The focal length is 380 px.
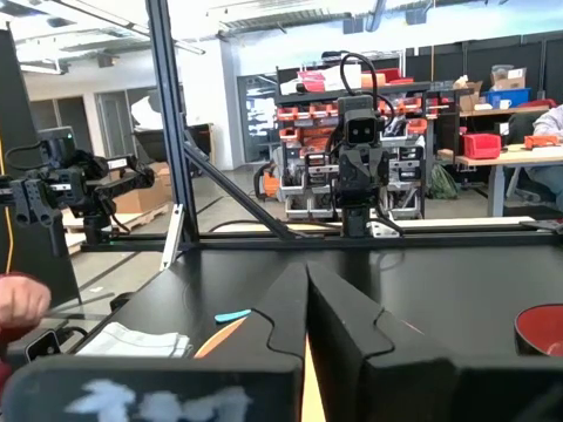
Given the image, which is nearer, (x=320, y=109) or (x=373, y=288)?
(x=373, y=288)

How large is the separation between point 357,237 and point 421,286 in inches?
8.25

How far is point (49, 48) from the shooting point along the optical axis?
15.466 feet

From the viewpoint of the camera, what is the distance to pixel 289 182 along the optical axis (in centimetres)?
254.3

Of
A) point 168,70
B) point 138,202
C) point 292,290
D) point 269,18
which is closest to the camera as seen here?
point 292,290

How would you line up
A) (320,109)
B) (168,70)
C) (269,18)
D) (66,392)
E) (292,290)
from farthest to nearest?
(269,18), (320,109), (168,70), (292,290), (66,392)

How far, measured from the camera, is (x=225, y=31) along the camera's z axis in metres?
4.966

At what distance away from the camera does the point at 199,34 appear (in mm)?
4907

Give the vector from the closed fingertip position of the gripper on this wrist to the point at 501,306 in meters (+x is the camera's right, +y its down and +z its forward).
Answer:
(0.290, 0.110, 0.407)

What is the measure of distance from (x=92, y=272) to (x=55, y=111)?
3054mm

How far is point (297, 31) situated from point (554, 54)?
3.053 meters

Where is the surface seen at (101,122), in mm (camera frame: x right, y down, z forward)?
(-2498, -1227, 5110)

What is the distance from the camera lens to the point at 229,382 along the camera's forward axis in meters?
0.034

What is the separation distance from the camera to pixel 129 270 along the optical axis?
3.199 metres

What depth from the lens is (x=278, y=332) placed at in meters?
0.064

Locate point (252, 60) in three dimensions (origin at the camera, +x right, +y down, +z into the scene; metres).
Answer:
(-0.397, -2.053, 5.120)

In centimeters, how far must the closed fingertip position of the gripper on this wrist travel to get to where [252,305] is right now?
47.8

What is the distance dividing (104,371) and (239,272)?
2.208 feet

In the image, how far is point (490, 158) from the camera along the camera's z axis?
8.248 ft

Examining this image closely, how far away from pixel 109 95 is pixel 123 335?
17.649ft

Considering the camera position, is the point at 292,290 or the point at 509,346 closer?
the point at 292,290

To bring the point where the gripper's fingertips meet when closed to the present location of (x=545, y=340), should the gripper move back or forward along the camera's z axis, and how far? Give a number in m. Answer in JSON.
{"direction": "forward", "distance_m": 0.265}

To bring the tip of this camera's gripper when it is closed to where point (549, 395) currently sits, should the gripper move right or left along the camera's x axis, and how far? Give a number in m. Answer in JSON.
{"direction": "right", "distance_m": 0.019}

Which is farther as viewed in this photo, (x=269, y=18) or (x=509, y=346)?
(x=269, y=18)

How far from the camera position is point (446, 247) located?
73.7 cm

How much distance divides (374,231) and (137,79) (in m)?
5.158

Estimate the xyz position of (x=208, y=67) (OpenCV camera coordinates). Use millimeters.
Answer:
(-992, -1933, 5032)
